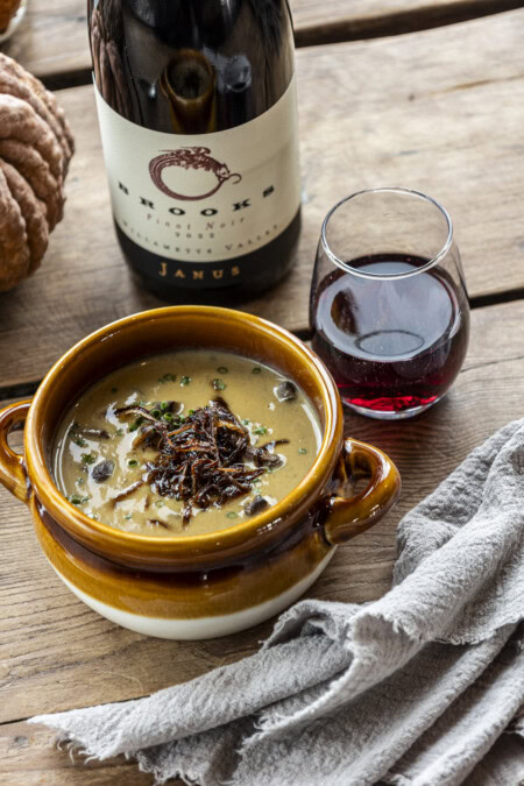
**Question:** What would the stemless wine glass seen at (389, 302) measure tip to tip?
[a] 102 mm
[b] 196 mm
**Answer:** [a] 102 mm

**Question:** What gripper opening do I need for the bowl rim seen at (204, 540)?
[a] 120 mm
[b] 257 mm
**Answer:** [a] 120 mm

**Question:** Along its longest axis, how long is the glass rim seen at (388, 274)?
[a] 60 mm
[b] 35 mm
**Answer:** [a] 60 mm

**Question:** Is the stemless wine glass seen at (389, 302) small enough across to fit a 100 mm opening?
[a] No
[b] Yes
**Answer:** [b] Yes

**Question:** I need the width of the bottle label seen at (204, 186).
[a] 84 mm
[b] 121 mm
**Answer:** [a] 84 mm

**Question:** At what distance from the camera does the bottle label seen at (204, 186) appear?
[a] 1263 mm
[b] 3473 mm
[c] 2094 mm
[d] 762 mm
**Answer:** [d] 762 mm

